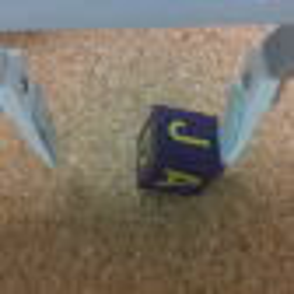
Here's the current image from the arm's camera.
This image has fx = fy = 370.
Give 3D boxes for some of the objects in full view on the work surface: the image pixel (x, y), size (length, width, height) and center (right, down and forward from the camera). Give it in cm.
1. purple letter cube: [176, 148], [4.4, 4.0, 3.5], [1.6, 0.3, 20.1] cm

